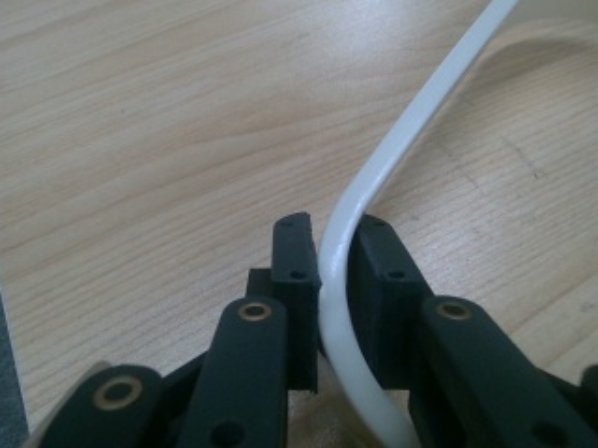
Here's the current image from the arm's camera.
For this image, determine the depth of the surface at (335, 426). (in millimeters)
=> The camera is 84 mm from the surface at (335, 426).
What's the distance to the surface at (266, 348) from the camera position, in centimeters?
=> I'd estimate 6.3 cm.
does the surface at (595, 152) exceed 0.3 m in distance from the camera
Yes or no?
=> No.
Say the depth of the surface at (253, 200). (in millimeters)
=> Roughly 135 mm from the viewpoint.
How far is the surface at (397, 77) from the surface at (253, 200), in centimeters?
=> Straight line: 7.6 cm.
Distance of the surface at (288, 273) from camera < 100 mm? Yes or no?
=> Yes.
